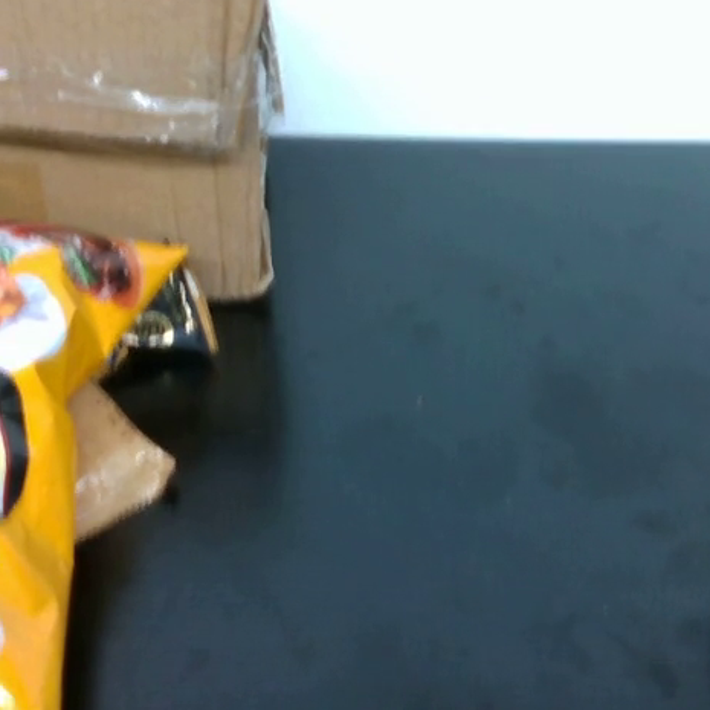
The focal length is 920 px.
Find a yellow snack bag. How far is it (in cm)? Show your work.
Position in the image: (31, 316)
Edges: (63, 232), (63, 648)
Span in the image = 648 - 232 = 416 px
Real span ~ 15.7 cm
Depth = focal length * real span / span in the image = 920 * 15.7 / 416 = 34.7 cm
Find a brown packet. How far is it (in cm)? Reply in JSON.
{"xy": [122, 469], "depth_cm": 38.1}
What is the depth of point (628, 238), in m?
0.575
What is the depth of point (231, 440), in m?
0.413
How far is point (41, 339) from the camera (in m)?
0.323
